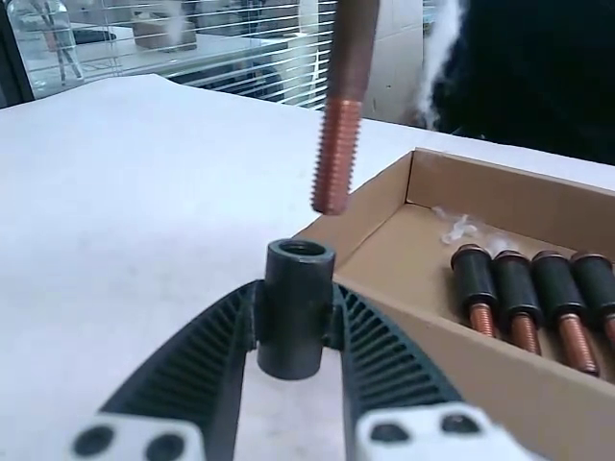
[request] What depth would a depth sensor at the camera report for the dark sleeve at (293, 307)? Answer in a sentence.
[reply] Judging by eye, the dark sleeve at (293, 307) is 4.7 inches from the camera.
[request] Is it more than 30 inches from the camera to the surface at (82, 171)?
[reply] no
[request] what depth is the surface at (593, 227) at
Answer in a sentence.
[reply] From the lens, the surface at (593, 227) is about 9.5 inches away.
[request] What's the range from the camera to the surface at (356, 436)? Answer in a sentence.
[reply] In this image, the depth of the surface at (356, 436) is roughly 2.9 inches.
